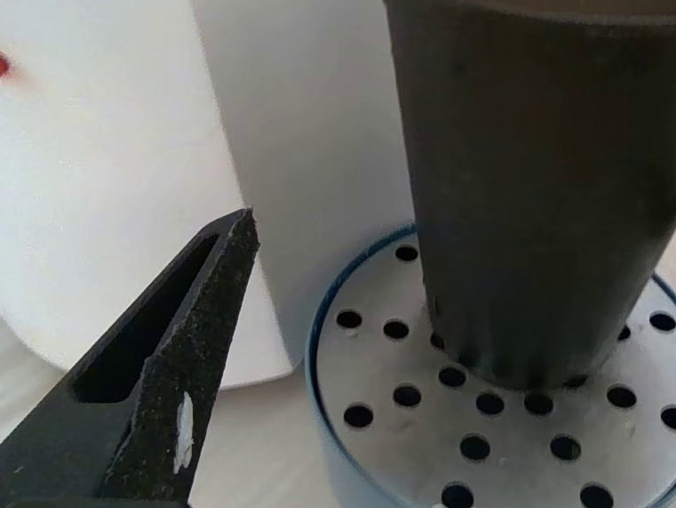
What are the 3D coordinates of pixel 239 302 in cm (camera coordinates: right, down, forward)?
(-1.9, 1.0, 12.1)

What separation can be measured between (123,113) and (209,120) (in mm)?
18

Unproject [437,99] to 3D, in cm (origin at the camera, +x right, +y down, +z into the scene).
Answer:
(1.8, -2.7, 10.2)

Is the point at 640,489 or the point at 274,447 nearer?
the point at 640,489

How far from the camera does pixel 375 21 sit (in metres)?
0.158

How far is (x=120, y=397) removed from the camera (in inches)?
3.67

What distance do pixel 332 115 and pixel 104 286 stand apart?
8.2 centimetres

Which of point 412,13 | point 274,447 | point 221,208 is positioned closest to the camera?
point 412,13

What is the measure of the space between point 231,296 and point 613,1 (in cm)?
10.3

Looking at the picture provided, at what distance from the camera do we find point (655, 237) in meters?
0.115

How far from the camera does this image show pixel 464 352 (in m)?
0.159

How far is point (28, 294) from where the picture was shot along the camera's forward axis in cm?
18.9

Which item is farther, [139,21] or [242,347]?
[242,347]

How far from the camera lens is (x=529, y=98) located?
88 millimetres

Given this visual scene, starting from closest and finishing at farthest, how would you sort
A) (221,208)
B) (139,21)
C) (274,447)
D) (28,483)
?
1. (28,483)
2. (139,21)
3. (221,208)
4. (274,447)

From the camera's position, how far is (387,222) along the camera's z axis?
206 mm

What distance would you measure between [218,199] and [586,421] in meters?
0.114

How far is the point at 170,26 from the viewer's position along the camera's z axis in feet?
0.420

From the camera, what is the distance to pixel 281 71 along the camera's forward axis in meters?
0.147

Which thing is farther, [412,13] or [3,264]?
[3,264]

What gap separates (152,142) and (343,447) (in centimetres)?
8.9

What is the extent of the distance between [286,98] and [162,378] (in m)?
0.087

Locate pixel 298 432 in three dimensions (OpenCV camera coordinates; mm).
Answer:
(-14, 64, 211)
